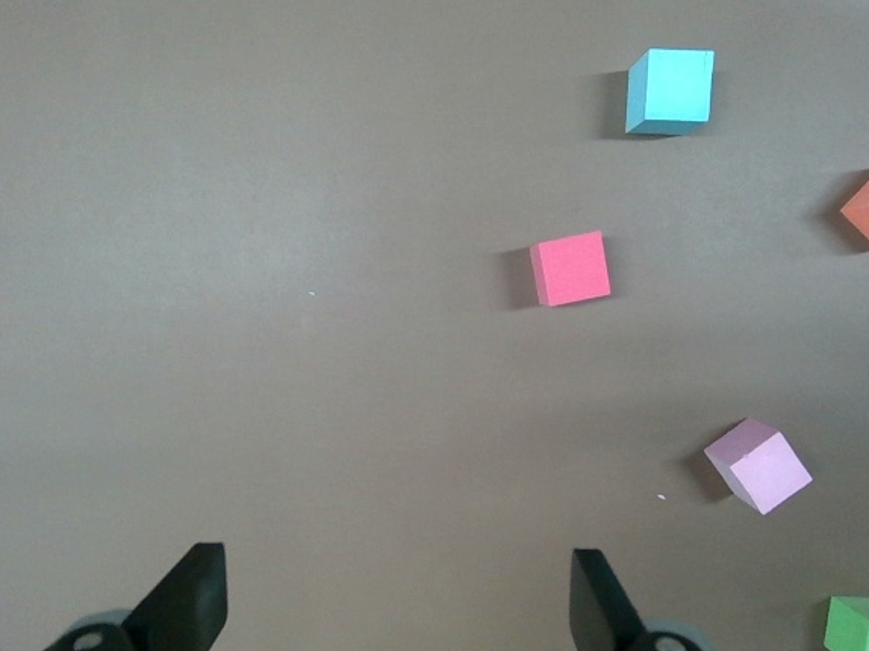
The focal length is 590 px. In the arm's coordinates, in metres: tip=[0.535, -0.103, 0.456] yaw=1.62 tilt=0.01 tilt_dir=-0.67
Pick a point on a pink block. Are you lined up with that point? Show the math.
Pink block: pixel (568, 265)
Where the gripper would land: (430, 372)
Error right in the image ≈ 0.131 m
Error up in the image ≈ 0.107 m
Image right, in the arm's axes = (cos(yaw), sin(yaw)) = (cos(1.62), sin(1.62)) = (-0.049, 0.999)
Image up, in the arm's axes = (-sin(yaw), cos(yaw)) = (-0.999, -0.049)
Move = error right * image right + error up * image up = 0.131 * (-0.049, 0.999) + 0.107 * (-0.999, -0.049) = (-0.113, 0.126) m
Target = tip + move = (0.535, -0.103) + (-0.113, 0.126) = (0.422, 0.023) m
Distance to move = sqrt((-0.113)^2 + 0.126^2) = 0.169 m
Lined up (within 0.02 m)? 0.169 >= 0.02, so no
